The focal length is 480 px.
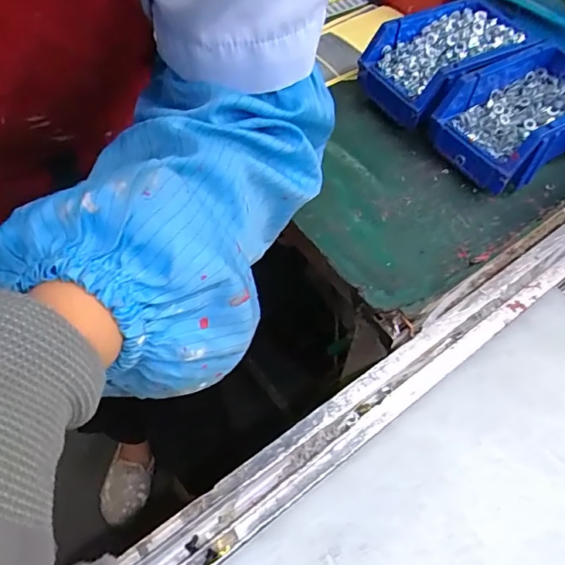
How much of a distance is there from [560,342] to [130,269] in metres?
0.367

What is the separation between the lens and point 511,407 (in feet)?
1.195

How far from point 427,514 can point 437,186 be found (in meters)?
0.294

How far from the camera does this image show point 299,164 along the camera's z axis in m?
0.250

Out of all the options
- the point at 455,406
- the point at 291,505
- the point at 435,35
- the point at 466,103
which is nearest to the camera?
the point at 291,505

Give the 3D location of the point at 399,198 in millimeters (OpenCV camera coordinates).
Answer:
(110, -79, 455)

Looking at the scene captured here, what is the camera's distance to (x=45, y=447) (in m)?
0.142

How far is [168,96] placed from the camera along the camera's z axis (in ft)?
0.878

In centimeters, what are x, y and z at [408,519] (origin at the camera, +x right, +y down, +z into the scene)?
(8.3, 15.6, 31.5)

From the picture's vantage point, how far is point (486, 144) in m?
0.460

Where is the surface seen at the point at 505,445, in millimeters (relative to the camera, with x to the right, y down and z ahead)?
(161, 118, 345)

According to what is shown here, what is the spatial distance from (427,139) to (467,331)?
7.96 inches

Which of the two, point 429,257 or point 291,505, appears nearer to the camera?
point 291,505

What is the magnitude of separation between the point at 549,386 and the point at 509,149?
0.711ft

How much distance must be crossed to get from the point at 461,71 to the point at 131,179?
39.8cm

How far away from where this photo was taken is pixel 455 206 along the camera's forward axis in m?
0.454

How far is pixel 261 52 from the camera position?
8.84 inches

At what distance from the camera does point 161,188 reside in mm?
180

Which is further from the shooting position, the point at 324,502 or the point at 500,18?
the point at 500,18

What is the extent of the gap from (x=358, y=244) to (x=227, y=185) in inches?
8.55

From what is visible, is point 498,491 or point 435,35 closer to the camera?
point 498,491

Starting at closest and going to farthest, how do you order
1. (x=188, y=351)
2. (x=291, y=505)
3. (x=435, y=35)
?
1. (x=188, y=351)
2. (x=291, y=505)
3. (x=435, y=35)

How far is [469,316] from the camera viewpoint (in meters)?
0.406
